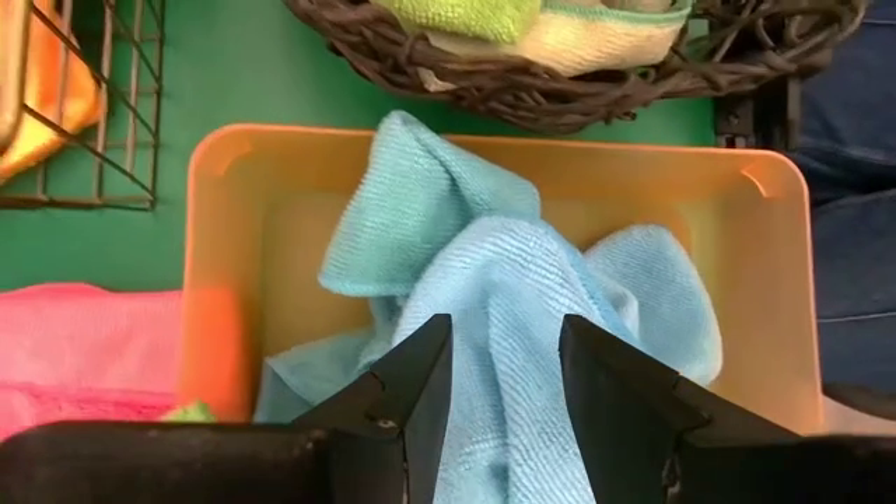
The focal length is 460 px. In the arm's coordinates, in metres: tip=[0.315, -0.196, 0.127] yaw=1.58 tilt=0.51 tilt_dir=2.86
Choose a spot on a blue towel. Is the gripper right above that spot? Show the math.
Blue towel: at (452, 251)
Going straight down, the gripper lands at: (467, 332)
Gap right in the picture ≈ -0.005 m
Gap up in the picture ≈ 0.026 m
Picture right, in the arm's axes = (cos(yaw), sin(yaw)) = (cos(1.58), sin(1.58)) = (-0.009, 1.000)
Picture up, in the arm's axes = (-sin(yaw), cos(yaw)) = (-1.000, -0.009)
Move = gap right × picture right + gap up × picture up = -0.005 × (-0.009, 1.000) + 0.026 × (-1.000, -0.009) = (-0.026, -0.005) m
New position = tip + move = (0.315, -0.196) + (-0.026, -0.005) = (0.289, -0.201) m
Distance to move = √((-0.026)² + (-0.005)²) = 0.026 m
Lined up (within 0.02 m)? 0.026 ≥ 0.02, so no
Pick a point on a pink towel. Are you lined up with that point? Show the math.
Pink towel: at (88, 336)
Going straight down, the gripper lands at: (467, 332)
Gap right in the picture ≈ -0.151 m
Gap up in the picture ≈ -0.003 m
Picture right, in the arm's axes = (cos(yaw), sin(yaw)) = (cos(1.58), sin(1.58)) = (-0.009, 1.000)
Picture up, in the arm's axes = (-sin(yaw), cos(yaw)) = (-1.000, -0.009)
Move = gap right × picture right + gap up × picture up = -0.151 × (-0.009, 1.000) + (-0.003) × (-1.000, -0.009) = (0.004, -0.151) m
New position = tip + move = (0.315, -0.196) + (0.004, -0.151) = (0.319, -0.347) m
Distance to move = √(0.004² + (-0.151)²) = 0.151 m
Lined up (within 0.02 m)? 0.151 ≥ 0.02, so no
